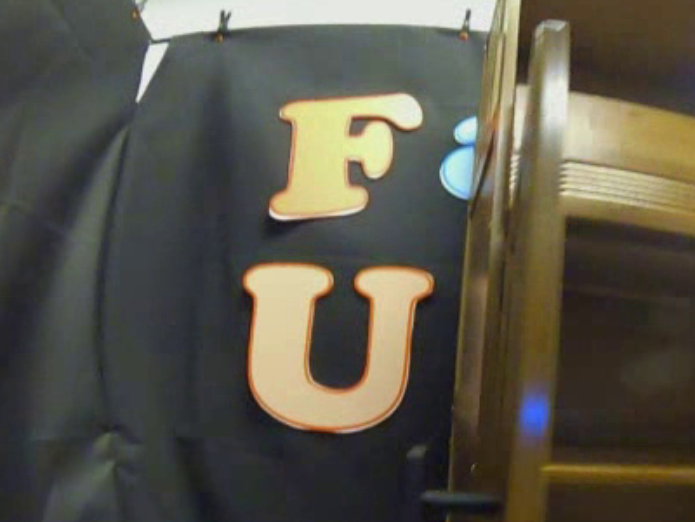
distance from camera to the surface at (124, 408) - 93.1 cm
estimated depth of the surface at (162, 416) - 96.5 cm
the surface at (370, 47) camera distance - 116.5 cm
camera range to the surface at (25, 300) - 77.3 cm
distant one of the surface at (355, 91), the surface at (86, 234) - the surface at (355, 91)
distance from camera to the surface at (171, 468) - 94.3 cm
